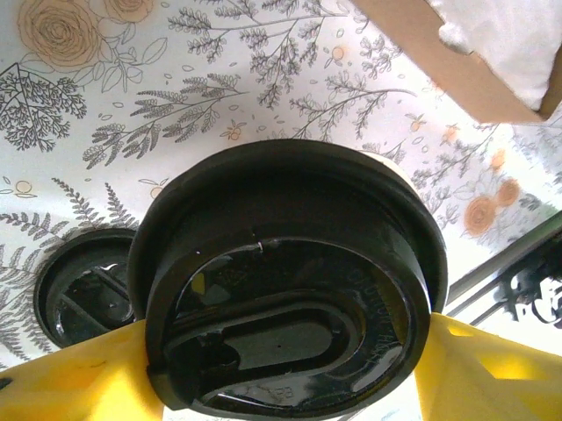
Find the distance between pixel (106, 127) and the round black plastic lid at (281, 289).
A) 9.4 centimetres
B) 18.1 centimetres
-> B) 18.1 centimetres
How far are pixel (370, 350) and pixel (196, 39) from each other?
A) 4.9 centimetres
B) 41.9 centimetres
C) 10.1 centimetres
D) 20.5 centimetres
-> D) 20.5 centimetres
How far is the round black plastic lid at (281, 289) from me, looking through this camera?
A) 29.1 centimetres
B) 57.0 centimetres
C) 7.6 centimetres
D) 14.9 centimetres
-> C) 7.6 centimetres
What's the camera depth reading for pixel (284, 254)?
A) 7.3 centimetres
B) 13.9 centimetres
C) 3.8 centimetres
-> A) 7.3 centimetres
between pixel (521, 198) and pixel (73, 331) which is further from camera
A) pixel (73, 331)
B) pixel (521, 198)
-> B) pixel (521, 198)
